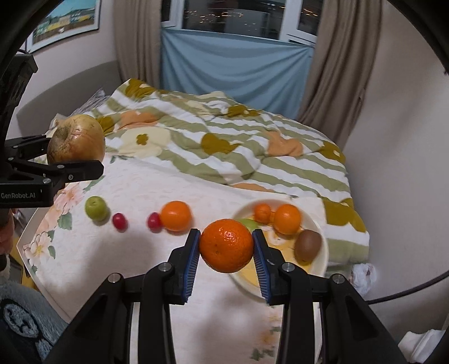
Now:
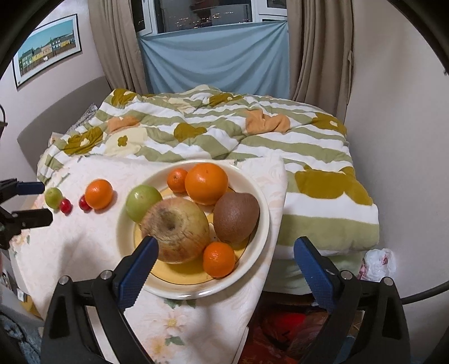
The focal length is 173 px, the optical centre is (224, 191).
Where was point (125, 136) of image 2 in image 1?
[145, 135]
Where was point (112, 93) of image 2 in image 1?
[127, 82]
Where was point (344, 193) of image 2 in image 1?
[348, 222]
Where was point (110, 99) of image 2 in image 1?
[124, 89]
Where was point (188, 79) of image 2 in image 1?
[202, 81]
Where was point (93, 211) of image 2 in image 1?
[165, 232]
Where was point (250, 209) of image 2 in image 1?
[320, 240]
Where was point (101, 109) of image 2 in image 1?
[113, 97]
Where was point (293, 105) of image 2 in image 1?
[303, 129]
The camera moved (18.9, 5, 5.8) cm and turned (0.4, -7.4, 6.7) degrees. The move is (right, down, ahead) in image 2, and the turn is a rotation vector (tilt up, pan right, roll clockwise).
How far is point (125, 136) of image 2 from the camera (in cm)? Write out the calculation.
Match in image 1: (145, 135)
Lens distortion: too large to triangulate
Estimated depth ≈ 74.8 cm
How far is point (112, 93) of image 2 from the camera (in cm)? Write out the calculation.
Match in image 1: (127, 82)
Lens distortion: too large to triangulate
Estimated depth ≈ 94.0 cm
